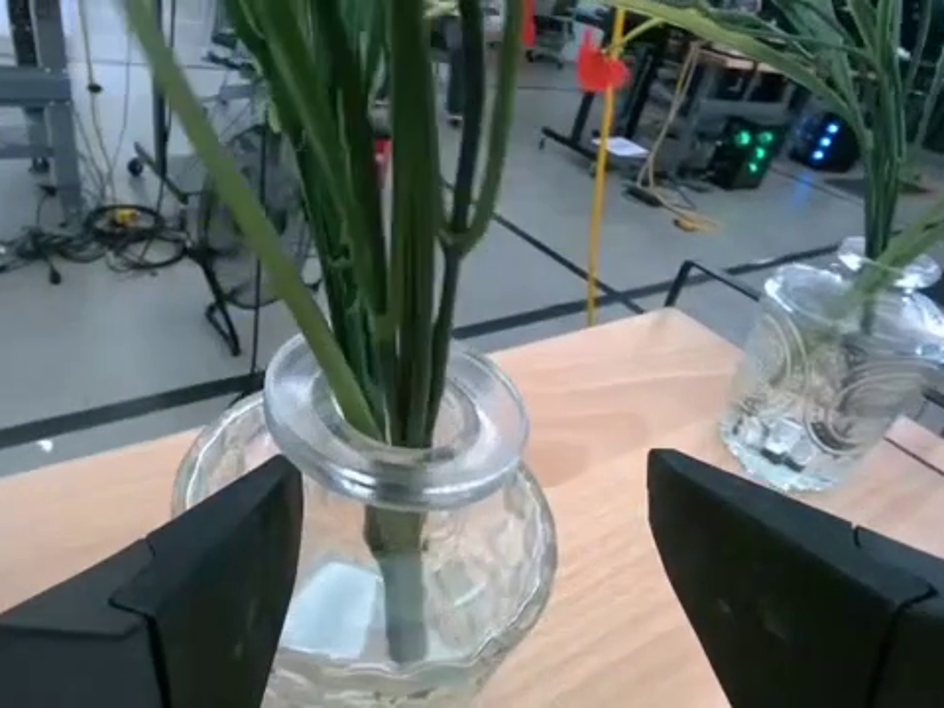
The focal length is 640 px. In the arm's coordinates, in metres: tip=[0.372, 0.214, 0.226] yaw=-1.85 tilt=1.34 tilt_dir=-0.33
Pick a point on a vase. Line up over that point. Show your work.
Vase: at (854, 341)
Going straight down, the gripper lands: below the picture
Gap right in the picture ≈ 0.156 m
Gap up in the picture ≈ 0.116 m
Picture right, in the arm's axes = (cos(yaw), sin(yaw)) = (cos(-1.85), sin(-1.85)) = (-0.276, -0.961)
Picture up, in the arm's axes = (-sin(yaw), cos(yaw)) = (0.961, -0.276)
Move = gap right × picture right + gap up × picture up = 0.156 × (-0.276, -0.961) + 0.116 × (0.961, -0.276) = (0.068, -0.182) m
Target = tip + move = (0.372, 0.214) + (0.068, -0.182) = (0.440, 0.032) m
Length of the move = √(0.068² + (-0.182)²) = 0.194 m
Lined up before the move (within 0.02 m)? 0.194 ≥ 0.02, so no
